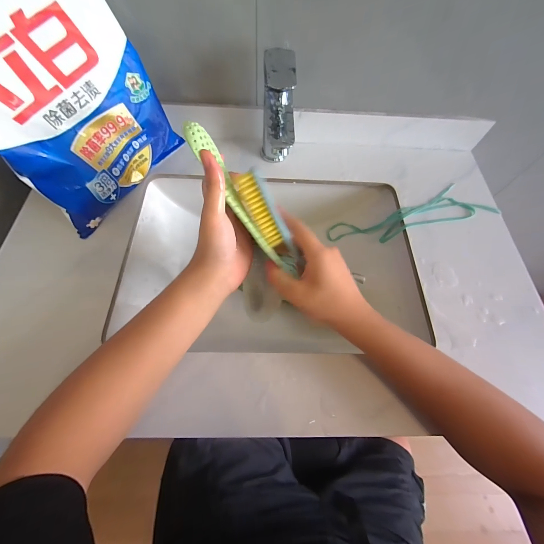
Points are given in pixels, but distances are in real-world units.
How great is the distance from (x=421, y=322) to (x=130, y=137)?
514mm

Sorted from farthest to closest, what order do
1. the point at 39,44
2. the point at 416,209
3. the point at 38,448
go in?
1. the point at 416,209
2. the point at 39,44
3. the point at 38,448

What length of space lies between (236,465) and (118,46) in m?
0.685

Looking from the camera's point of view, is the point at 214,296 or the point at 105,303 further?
the point at 105,303

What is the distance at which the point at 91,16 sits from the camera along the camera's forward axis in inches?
12.37

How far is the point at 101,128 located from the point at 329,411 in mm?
483

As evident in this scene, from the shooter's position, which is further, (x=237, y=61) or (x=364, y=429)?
(x=237, y=61)

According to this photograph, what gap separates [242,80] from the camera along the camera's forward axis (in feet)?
1.359

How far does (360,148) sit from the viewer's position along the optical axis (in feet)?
1.684

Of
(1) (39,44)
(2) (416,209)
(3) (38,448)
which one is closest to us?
(3) (38,448)

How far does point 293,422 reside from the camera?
0.299 m

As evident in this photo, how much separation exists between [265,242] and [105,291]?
23.5cm

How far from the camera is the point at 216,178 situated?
0.251 m

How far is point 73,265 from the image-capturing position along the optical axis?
1.211 ft

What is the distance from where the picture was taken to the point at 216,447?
0.488m

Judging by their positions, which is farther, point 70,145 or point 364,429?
point 70,145

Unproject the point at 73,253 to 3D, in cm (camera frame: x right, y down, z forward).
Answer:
(-29.0, -2.7, 37.7)

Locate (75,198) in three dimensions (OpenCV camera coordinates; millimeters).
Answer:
(-268, -101, 351)

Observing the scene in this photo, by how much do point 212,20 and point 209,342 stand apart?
1.521 feet

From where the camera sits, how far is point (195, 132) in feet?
0.891

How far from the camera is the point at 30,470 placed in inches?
8.10

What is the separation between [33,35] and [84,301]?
1.010 ft

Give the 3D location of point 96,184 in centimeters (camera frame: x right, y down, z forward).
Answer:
(-24.0, -12.0, 35.1)
